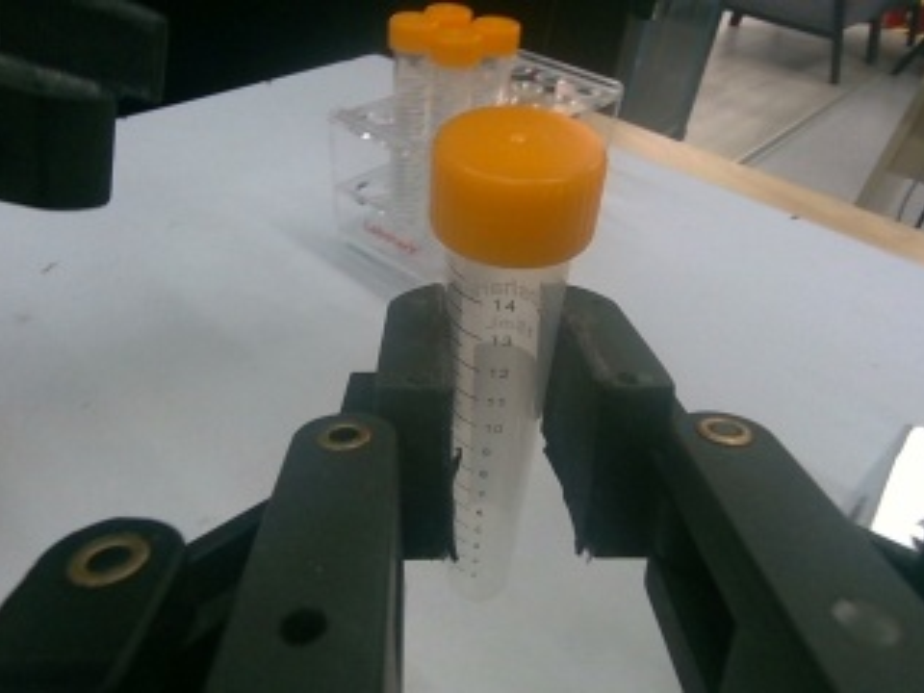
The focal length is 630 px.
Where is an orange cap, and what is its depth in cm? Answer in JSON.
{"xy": [521, 189], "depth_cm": 6.1}
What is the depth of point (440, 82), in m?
0.260
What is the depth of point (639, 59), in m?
1.523
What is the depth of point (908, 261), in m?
0.378
